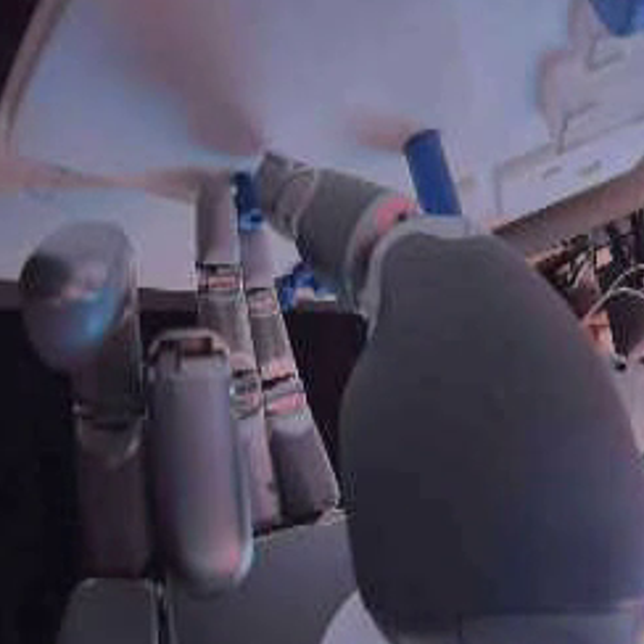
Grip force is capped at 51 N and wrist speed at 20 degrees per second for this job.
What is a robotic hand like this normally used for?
Grasping and handling objects
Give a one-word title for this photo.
Grasp
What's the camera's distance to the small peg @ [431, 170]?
0.127 m.
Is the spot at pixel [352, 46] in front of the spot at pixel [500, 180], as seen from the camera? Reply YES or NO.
YES.
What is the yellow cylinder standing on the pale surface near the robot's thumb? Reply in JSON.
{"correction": "The cylinder is blue, not yellow", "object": "a plain blue peg-like cylinder"}
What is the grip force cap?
51 N
